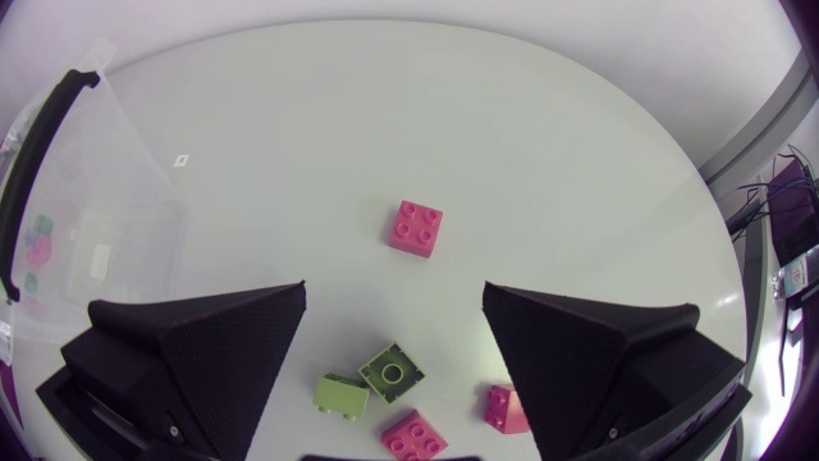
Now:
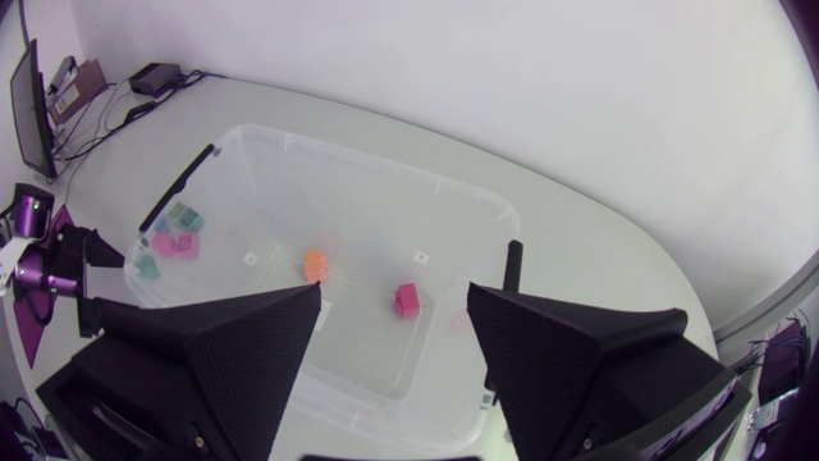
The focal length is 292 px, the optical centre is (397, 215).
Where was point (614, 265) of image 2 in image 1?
[488, 85]
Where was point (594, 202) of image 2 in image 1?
[444, 26]
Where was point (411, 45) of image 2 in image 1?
out of view
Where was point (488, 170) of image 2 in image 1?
[278, 40]
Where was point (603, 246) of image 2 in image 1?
[462, 66]
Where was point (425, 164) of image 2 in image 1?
[206, 66]
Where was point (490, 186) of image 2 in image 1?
[277, 52]
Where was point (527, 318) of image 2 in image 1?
on the gripper
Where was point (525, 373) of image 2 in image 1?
on the gripper
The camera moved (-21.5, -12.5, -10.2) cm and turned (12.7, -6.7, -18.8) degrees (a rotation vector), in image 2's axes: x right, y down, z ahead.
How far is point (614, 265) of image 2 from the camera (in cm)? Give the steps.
In image 1: (488, 85)
Lens distortion: too large to triangulate
Depth by eye ≈ 40.9 cm
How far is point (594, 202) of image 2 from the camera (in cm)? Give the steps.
In image 1: (444, 26)
Lens distortion: too large to triangulate
Depth by eye ≈ 49.6 cm
